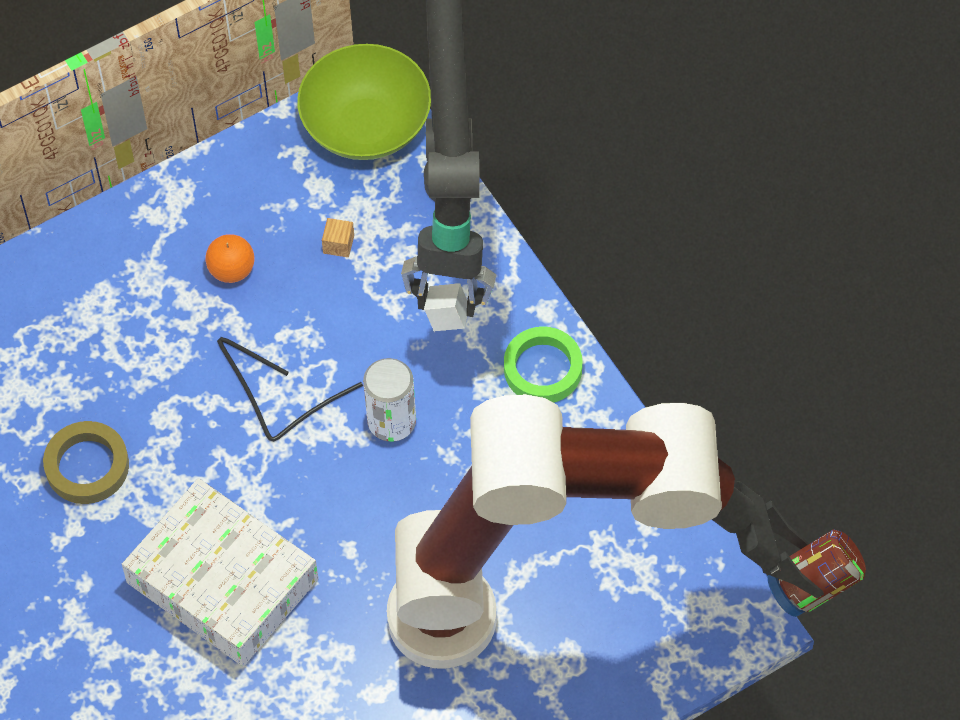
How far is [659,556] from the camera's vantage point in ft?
13.301

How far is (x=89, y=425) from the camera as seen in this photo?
4.132 meters

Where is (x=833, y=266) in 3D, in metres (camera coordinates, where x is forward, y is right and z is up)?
(5.232, 0.600, 0.159)

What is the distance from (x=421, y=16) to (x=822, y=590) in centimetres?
190.9

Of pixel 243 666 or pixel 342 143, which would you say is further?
pixel 342 143

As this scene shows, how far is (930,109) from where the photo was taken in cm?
537.9

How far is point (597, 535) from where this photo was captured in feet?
13.353

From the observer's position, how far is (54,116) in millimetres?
4354

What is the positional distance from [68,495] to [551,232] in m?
1.416

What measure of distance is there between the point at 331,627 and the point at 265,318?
18.60 inches

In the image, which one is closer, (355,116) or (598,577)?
(598,577)

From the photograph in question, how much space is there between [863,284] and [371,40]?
0.982m

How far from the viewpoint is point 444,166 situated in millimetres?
3829

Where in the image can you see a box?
[220, 571]

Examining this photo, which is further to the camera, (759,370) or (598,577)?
(759,370)

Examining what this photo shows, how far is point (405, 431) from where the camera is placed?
4.124 metres

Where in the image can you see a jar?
[824,569]

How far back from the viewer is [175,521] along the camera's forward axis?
402.1cm

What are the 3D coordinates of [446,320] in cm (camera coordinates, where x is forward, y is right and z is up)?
(402.6, -4.4, 5.2)
